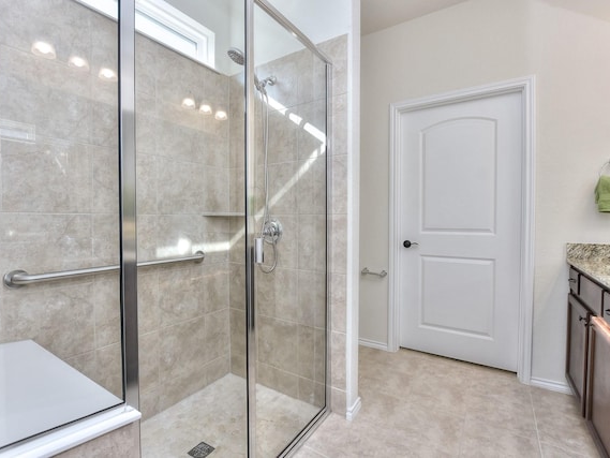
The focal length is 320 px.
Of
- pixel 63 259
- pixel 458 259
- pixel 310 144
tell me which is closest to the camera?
pixel 63 259

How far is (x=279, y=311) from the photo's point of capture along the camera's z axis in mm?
1717

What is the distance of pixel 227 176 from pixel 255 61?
21.4 inches

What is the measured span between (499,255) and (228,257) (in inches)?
78.0

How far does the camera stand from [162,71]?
5.18 feet

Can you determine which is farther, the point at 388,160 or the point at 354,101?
the point at 388,160

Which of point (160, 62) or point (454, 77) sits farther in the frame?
point (454, 77)

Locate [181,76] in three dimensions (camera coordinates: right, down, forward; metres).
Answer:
(-0.65, -0.80, 1.66)

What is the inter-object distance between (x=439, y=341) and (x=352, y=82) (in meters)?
2.12

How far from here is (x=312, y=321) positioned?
185cm

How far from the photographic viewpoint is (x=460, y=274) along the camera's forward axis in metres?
2.53

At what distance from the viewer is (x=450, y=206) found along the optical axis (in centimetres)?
253

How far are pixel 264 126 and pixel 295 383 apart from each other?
139 cm

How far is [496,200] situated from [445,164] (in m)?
0.46

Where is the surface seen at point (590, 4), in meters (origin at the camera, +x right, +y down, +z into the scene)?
(1.77, -1.39, 1.99)

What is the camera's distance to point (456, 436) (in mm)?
1705

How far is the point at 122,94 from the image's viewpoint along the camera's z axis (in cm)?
94

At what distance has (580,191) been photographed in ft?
6.70

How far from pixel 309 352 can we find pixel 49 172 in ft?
5.02

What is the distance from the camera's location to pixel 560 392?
83.3 inches

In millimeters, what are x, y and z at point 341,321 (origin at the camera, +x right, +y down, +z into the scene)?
(214, 543, 1873)

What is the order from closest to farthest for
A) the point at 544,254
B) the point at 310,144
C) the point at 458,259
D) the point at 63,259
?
the point at 63,259, the point at 310,144, the point at 544,254, the point at 458,259

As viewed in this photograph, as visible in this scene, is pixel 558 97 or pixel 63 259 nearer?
pixel 63 259
